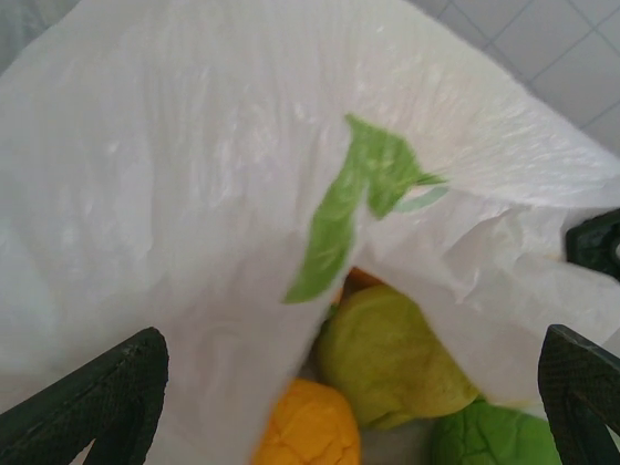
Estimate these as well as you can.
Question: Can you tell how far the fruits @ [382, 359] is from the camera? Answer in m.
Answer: 0.197 m

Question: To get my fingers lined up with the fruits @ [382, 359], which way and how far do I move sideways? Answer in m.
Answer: right 0.014 m

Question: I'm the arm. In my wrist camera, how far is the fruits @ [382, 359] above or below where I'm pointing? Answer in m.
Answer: down 0.082 m

